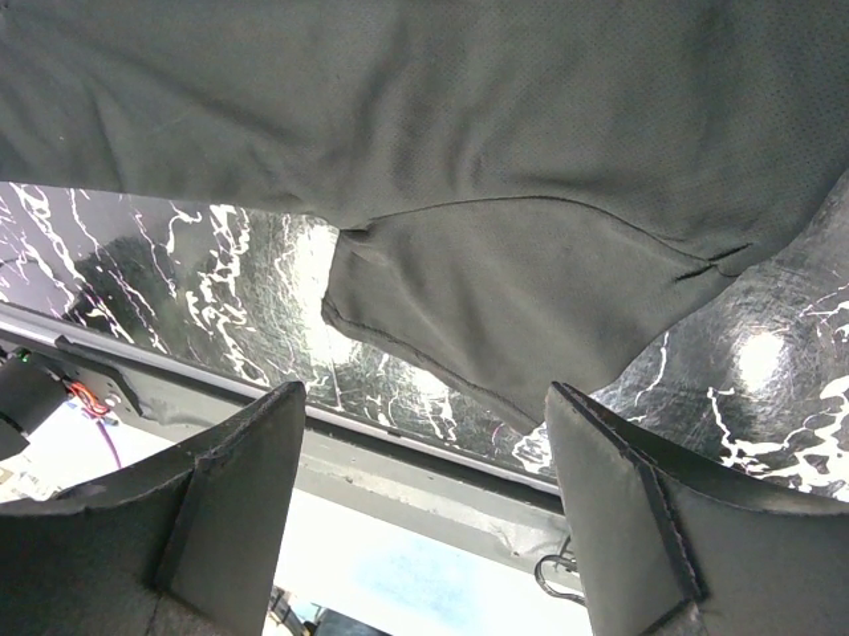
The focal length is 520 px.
right shift needed to reach the fabric at (549, 175)? Reply YES or NO.
YES
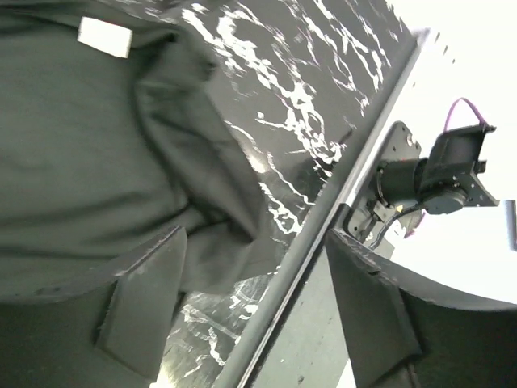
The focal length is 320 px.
right shift needed to reach the fabric at (119, 153)? Reply YES or NO.
NO
